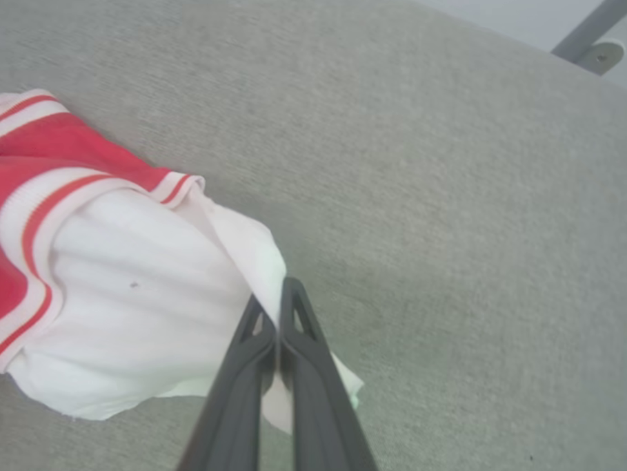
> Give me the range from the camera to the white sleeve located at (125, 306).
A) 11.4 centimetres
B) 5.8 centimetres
A
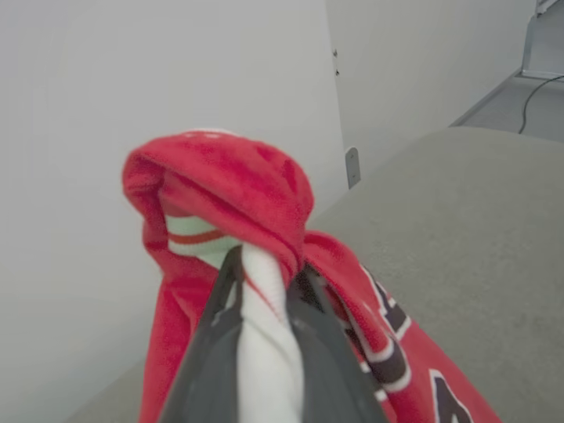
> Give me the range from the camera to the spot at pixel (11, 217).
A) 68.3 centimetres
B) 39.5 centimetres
B
